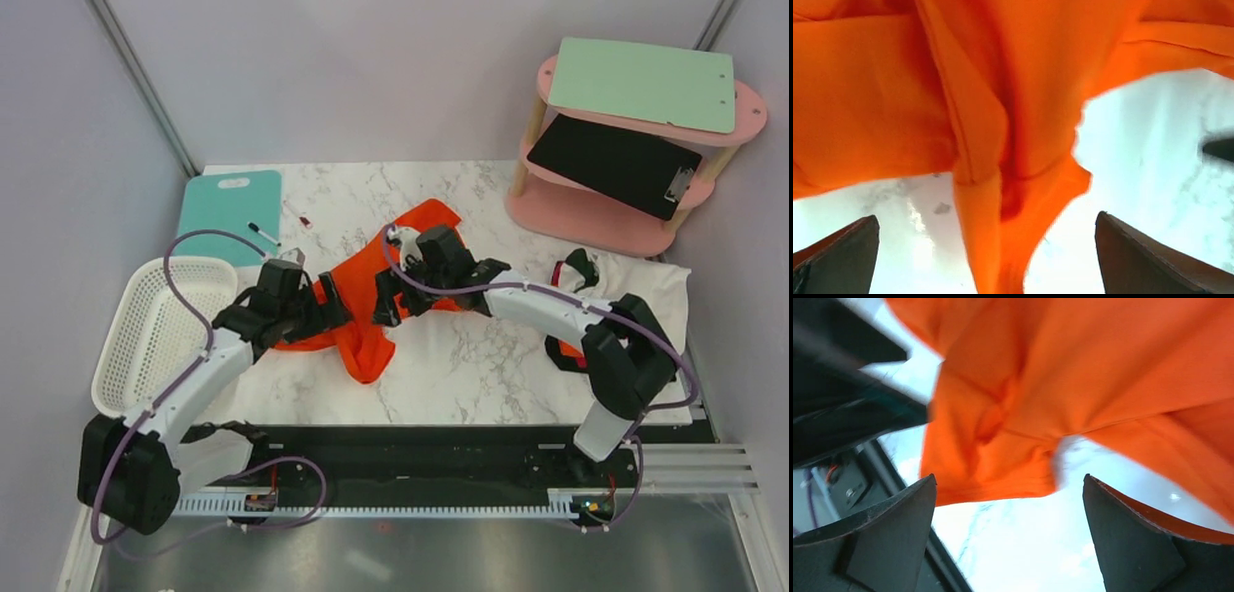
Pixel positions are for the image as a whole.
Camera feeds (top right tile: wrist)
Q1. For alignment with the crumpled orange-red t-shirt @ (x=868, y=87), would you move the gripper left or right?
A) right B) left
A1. B

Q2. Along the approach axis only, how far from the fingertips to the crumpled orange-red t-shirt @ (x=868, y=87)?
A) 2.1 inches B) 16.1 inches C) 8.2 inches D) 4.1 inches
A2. A

